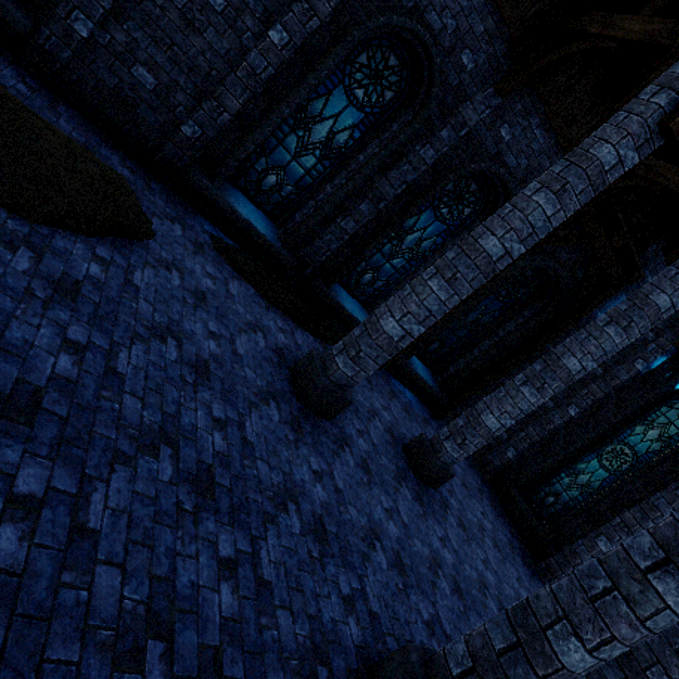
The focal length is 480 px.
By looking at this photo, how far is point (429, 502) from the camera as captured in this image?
8094mm

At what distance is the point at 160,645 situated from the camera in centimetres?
281

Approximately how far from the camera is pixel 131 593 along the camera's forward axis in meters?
2.89

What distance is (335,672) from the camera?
376 cm

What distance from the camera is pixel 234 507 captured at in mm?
4123

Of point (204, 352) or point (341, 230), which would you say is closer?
point (204, 352)

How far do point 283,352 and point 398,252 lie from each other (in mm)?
4310

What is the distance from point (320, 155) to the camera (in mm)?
8840

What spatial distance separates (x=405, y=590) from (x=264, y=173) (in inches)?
281

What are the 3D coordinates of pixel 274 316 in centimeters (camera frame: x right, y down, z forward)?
(-109, -39, 814)

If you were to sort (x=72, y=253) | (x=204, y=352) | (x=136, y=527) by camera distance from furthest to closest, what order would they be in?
(x=204, y=352), (x=72, y=253), (x=136, y=527)

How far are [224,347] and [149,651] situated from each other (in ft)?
11.9

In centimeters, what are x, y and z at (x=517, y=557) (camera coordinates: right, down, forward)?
(388, 475, 1020)

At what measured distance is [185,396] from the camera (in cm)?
463

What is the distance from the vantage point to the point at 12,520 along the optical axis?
2.64m

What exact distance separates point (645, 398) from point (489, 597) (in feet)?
22.7

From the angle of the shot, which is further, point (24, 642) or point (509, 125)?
point (509, 125)

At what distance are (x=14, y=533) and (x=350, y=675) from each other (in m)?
2.81

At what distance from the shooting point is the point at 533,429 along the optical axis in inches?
494

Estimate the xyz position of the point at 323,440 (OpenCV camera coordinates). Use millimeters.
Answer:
(-202, 1361, 6429)

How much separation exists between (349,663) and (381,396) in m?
6.40

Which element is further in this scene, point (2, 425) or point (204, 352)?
point (204, 352)

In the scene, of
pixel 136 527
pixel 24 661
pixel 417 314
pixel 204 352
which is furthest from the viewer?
pixel 417 314
